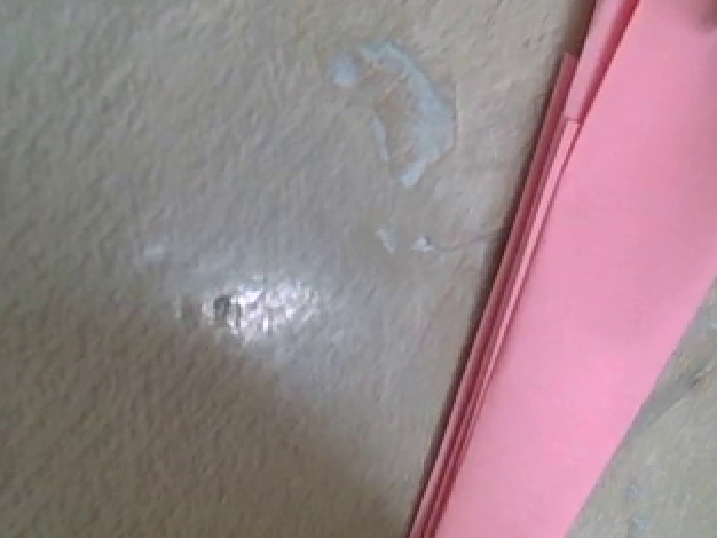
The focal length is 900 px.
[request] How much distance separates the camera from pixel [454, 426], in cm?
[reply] 9.1
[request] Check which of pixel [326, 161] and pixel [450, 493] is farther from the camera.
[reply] pixel [450, 493]
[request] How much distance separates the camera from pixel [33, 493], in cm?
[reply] 6.4
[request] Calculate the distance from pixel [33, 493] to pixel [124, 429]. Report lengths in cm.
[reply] 0.8
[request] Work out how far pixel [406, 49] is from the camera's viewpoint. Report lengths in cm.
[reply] 7.4
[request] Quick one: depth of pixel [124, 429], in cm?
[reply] 6.8
